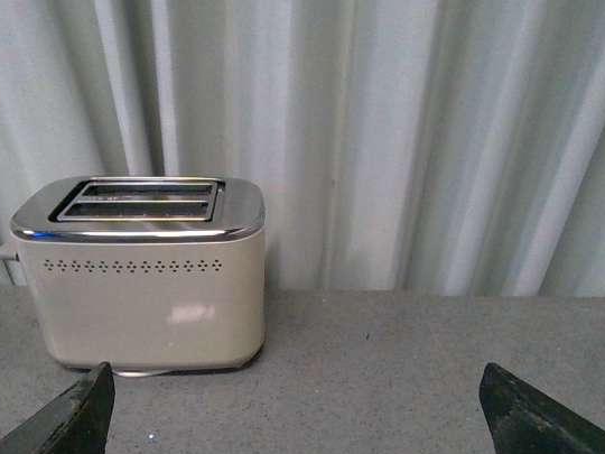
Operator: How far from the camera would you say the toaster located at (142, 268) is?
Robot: around 42.3 cm
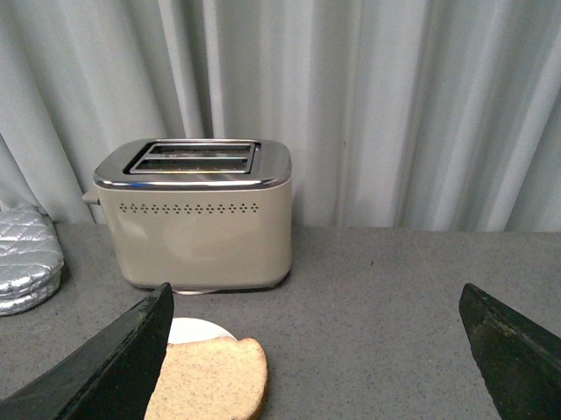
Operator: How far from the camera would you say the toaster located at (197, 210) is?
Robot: around 42.5 cm
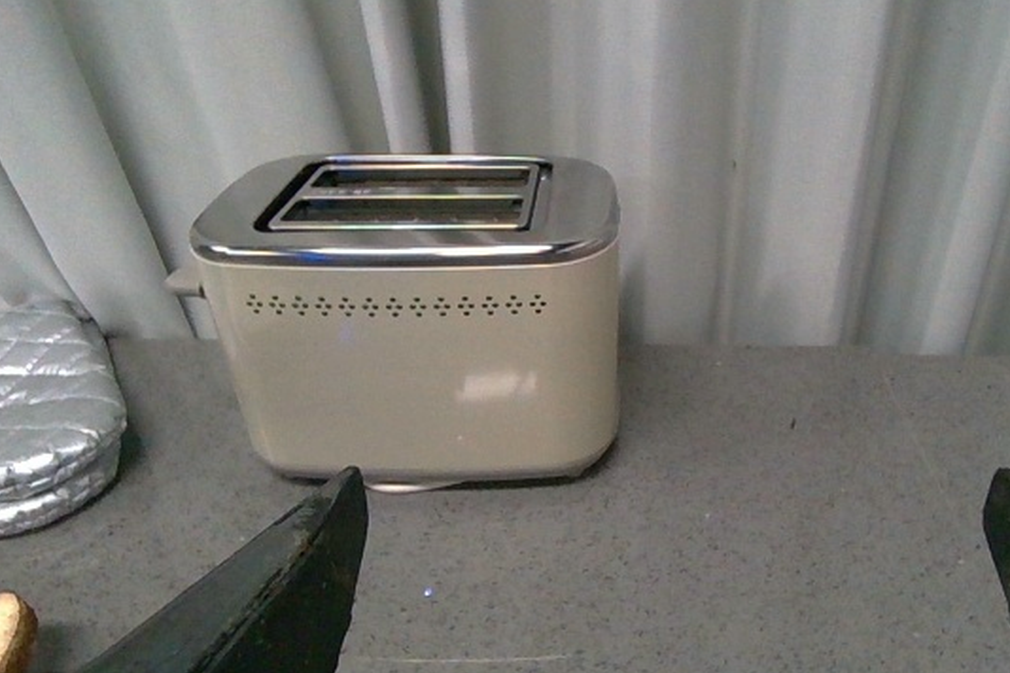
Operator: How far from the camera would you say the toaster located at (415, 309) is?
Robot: around 42.3 cm
